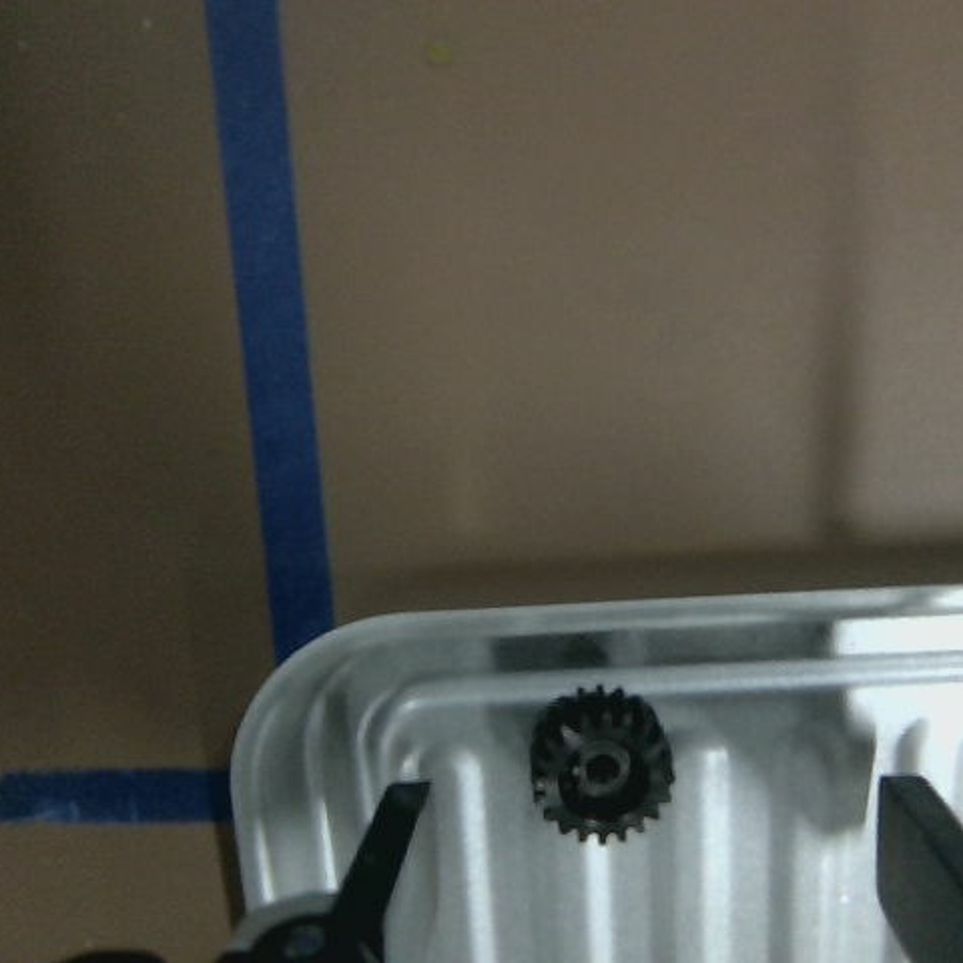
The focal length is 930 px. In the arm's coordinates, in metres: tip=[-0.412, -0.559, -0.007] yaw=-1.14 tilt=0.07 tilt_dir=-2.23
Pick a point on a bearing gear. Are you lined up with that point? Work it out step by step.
Bearing gear: pixel (600, 747)
Where the gripper would land: (653, 820)
Offset right in the picture ≈ -0.010 m
Offset up in the picture ≈ 0.022 m
Picture right, in the arm's axes = (cos(yaw), sin(yaw)) = (cos(-1.14), sin(-1.14)) = (0.418, -0.909)
Picture up, in the arm's axes = (-sin(yaw), cos(yaw)) = (0.909, 0.418)
Move = offset right × picture right + offset up × picture up = -0.010 × (0.418, -0.909) + 0.022 × (0.909, 0.418) = (0.016, 0.018) m
Goal = tip + move = (-0.412, -0.559) + (0.016, 0.018) = (-0.396, -0.541) m
Distance to move = √(0.016² + 0.018²) = 0.024 m
Lined up (within 0.02 m)? 0.024 ≥ 0.02, so no
